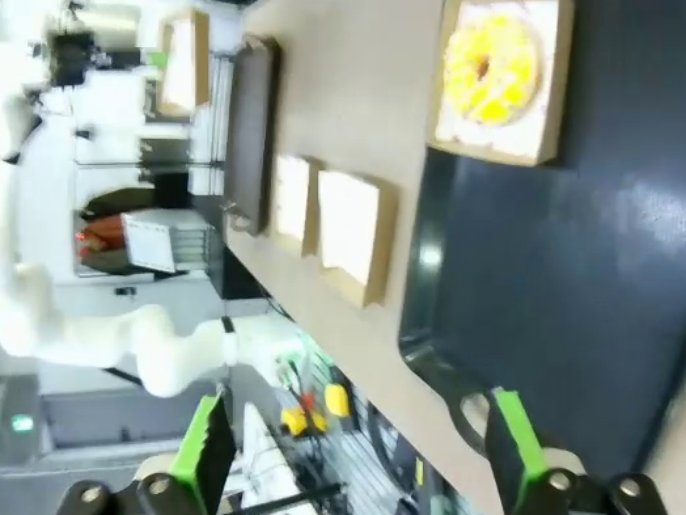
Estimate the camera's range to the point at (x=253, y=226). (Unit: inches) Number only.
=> 36.9
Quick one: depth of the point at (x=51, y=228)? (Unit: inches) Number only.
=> 143.1
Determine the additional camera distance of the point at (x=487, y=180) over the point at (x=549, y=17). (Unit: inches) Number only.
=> 3.7
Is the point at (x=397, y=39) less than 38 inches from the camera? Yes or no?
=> yes
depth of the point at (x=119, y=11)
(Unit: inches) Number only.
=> 134.7
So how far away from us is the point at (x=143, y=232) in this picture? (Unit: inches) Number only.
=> 81.3
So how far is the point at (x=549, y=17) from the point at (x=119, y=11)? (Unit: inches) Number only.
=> 166.6
